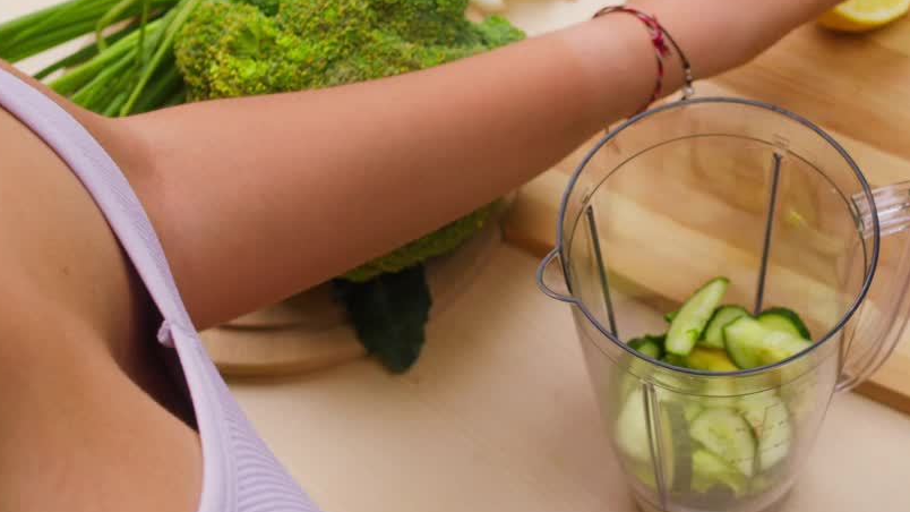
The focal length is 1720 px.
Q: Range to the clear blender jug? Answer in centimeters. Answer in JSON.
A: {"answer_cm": 78.1}
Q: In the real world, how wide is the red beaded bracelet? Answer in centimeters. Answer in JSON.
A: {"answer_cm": 5.1}
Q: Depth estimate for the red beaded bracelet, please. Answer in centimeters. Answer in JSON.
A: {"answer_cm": 79.6}
